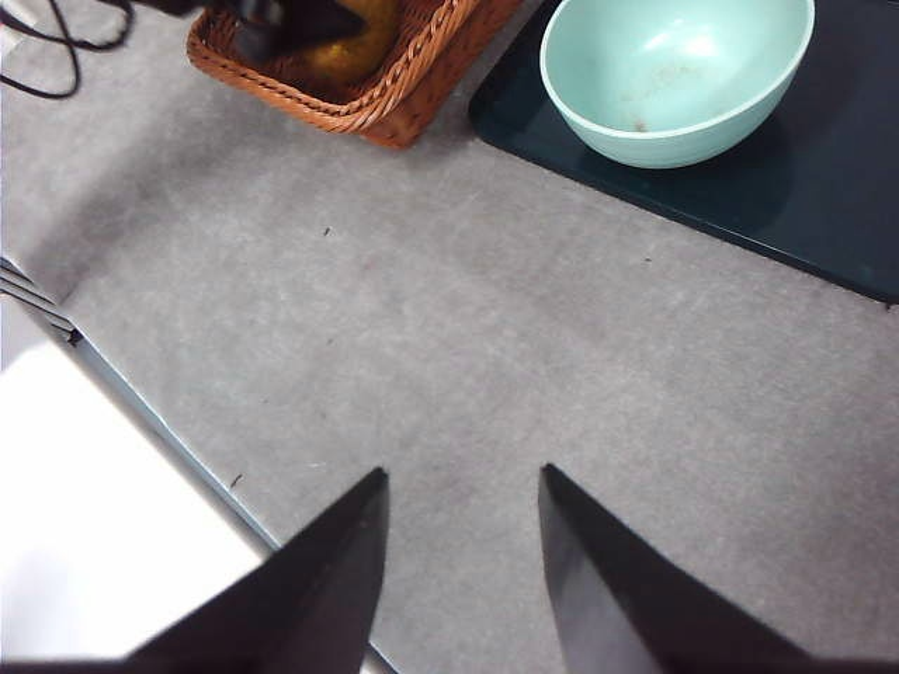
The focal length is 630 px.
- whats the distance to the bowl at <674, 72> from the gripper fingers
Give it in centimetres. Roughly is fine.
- 31 cm
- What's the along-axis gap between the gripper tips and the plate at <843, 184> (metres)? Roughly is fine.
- 0.20 m
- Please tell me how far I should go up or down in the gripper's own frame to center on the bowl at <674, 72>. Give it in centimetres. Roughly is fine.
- 8 cm up
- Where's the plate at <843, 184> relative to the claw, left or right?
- right
